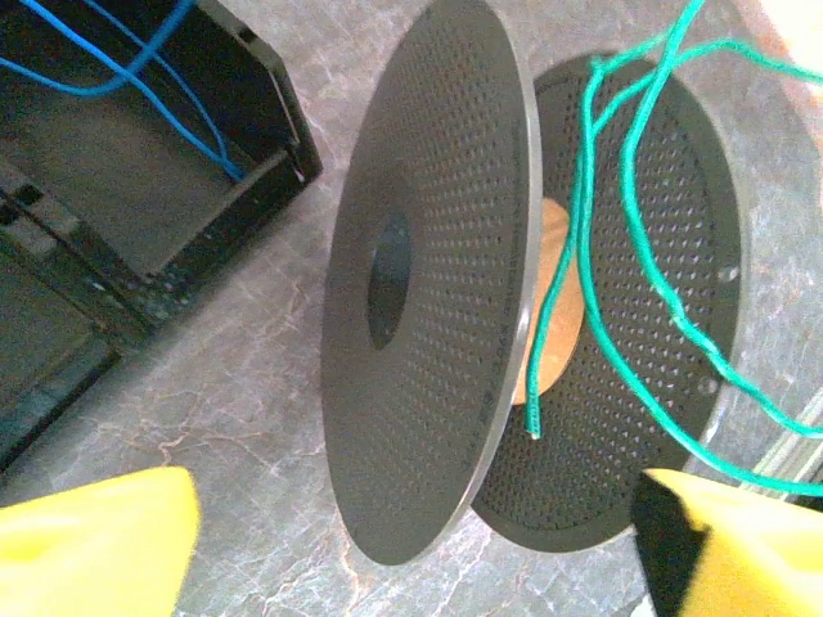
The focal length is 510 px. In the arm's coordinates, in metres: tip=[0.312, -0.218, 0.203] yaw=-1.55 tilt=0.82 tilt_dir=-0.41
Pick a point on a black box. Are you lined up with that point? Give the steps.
Black box: at (193, 193)
Going straight down, the gripper lands at: (267, 469)
Offset right in the image ≈ -0.050 m
Offset up in the image ≈ 0.145 m
Image right, in the arm's axes = (cos(yaw), sin(yaw)) = (cos(-1.55), sin(-1.55)) = (0.021, -1.000)
Image up, in the arm's axes = (-sin(yaw), cos(yaw)) = (1.000, 0.021)
Move = offset right · image right + offset up · image up = -0.050 · (0.021, -1.000) + 0.145 · (1.000, 0.021) = (0.144, 0.053) m
New position = tip + move = (0.312, -0.218) + (0.144, 0.053) = (0.456, -0.165) m
Distance to move = √(0.144² + 0.053²) = 0.153 m
Lined up (within 0.02 m)? 0.153 ≥ 0.02, so no
